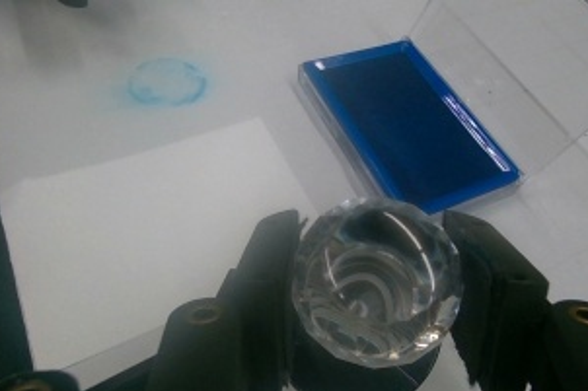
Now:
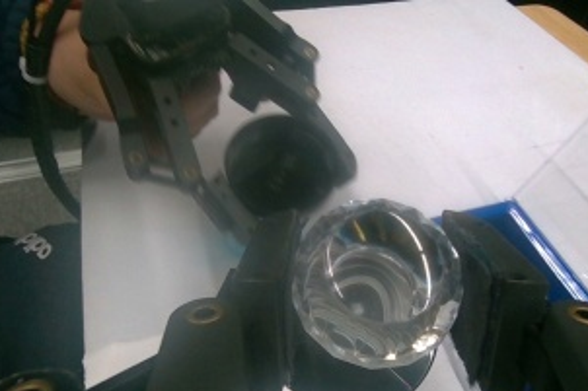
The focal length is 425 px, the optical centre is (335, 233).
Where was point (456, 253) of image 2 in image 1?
on the gripper
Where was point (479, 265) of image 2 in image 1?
on the gripper
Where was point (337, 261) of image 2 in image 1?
moved
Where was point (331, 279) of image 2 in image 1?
moved
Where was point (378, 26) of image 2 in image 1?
out of view
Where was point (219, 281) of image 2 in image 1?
[120, 120]
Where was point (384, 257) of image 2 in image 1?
moved
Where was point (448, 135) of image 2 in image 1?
out of view
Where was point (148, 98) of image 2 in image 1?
out of view
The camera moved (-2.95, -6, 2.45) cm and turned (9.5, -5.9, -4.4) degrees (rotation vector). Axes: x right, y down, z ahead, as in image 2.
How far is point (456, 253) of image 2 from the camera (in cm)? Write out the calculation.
Same point in image 1: it moves with the camera, so can't triangulate
Depth ≈ 8.6 cm
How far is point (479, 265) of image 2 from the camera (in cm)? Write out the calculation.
Same point in image 1: it moves with the camera, so can't triangulate
Depth ≈ 8.1 cm
